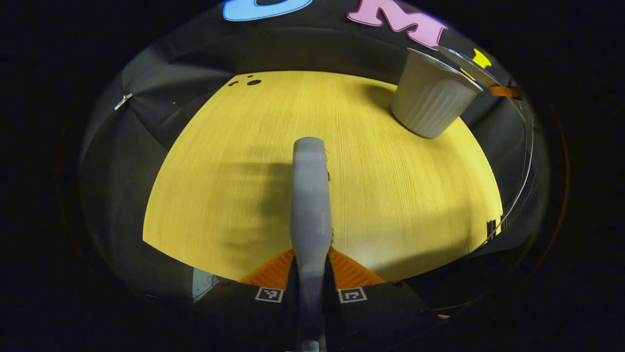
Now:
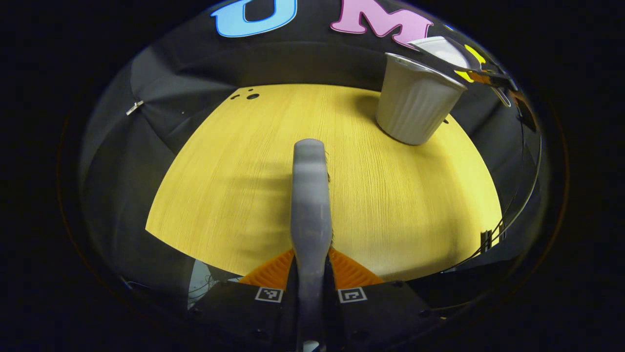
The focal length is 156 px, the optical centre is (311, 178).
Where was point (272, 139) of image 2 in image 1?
[285, 128]
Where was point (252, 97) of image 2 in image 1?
[253, 83]
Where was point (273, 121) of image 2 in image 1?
[283, 109]
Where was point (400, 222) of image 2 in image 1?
[425, 216]
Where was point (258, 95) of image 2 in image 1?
[259, 81]
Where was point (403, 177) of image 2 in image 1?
[423, 171]
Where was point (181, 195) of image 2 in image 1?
[179, 198]
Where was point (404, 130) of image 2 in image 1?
[421, 124]
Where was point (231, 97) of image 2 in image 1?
[229, 83]
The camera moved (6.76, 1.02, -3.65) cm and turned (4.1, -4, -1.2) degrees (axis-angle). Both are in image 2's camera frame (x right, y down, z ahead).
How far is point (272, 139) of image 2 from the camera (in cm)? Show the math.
Match in image 1: (285, 128)
Lens distortion: too large to triangulate
Depth by eye ≈ 38.0 cm
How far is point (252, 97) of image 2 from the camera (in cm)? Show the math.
Match in image 1: (253, 83)
Lens distortion: too large to triangulate
Depth by eye ≈ 53.5 cm
